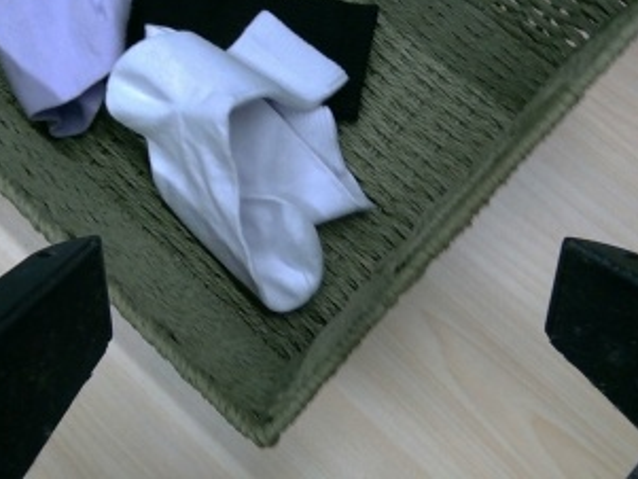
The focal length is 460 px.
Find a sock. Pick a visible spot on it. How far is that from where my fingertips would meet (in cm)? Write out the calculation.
Where the fingertips would meet: at (323, 251), depth ≈ 11.2 cm
Sock: at (56, 24), depth ≈ 27.9 cm
Ahead = object depth - fingertip depth = 27.9 - 11.2 = 16.7 cm
Right of the fingertips ≈ -15.0 cm
Down from the fingertips ≈ -12.9 cm
Distance = sqrt(ahead^2 + right^2 + down^2) = sqrt(16.7^2 + (-15.0)^2 + (-12.9)^2) = 25.9 cm
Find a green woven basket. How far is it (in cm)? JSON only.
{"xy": [499, 41], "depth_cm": 29.0}
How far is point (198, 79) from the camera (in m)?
0.24
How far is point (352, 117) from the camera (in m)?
0.28
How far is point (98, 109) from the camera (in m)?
0.30
